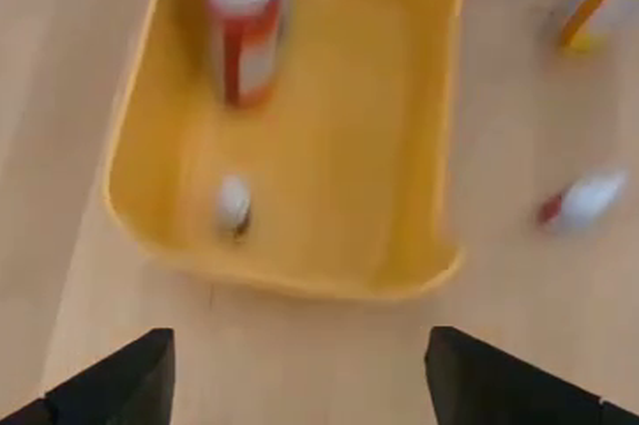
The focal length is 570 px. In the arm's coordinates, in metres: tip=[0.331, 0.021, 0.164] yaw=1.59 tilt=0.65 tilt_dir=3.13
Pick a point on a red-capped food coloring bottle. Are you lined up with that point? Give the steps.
Red-capped food coloring bottle: at (244, 7)
Spot straight below the gripper: (271, 400)
Offset right in the image ≈ -0.013 m
Offset up in the image ≈ 0.152 m
Image right, in the arm's axes = (cos(yaw), sin(yaw)) = (cos(1.59), sin(1.59)) = (-0.019, 1.000)
Image up, in the arm's axes = (-sin(yaw), cos(yaw)) = (-1.000, -0.019)
Move = offset right · image right + offset up · image up = -0.013 · (-0.019, 1.000) + 0.152 · (-1.000, -0.019) = (-0.152, -0.016) m
Goal = tip + move = (0.331, 0.021) + (-0.152, -0.016) = (0.179, 0.005) m
Length of the move = √((-0.152)² + (-0.016)²) = 0.153 m
Lined up (within 0.02 m)? 0.153 ≥ 0.02, so no
